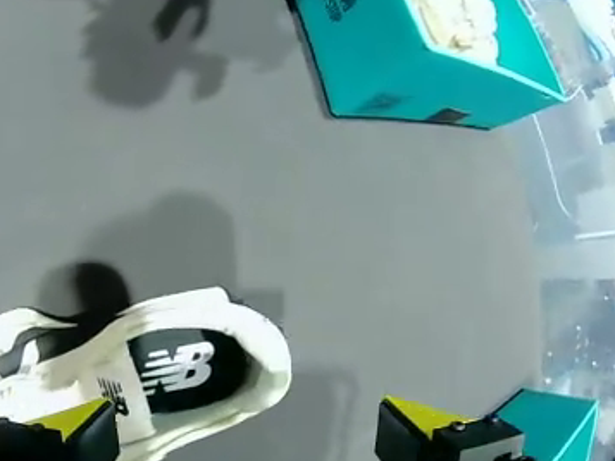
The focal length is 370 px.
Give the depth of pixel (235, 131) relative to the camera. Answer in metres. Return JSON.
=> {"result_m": 0.31}
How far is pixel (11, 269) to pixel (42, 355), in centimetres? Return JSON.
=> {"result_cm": 10}
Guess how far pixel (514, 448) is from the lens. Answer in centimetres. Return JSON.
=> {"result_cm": 7}
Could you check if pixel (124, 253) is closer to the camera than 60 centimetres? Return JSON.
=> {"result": true}
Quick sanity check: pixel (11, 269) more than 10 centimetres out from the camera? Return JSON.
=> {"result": true}
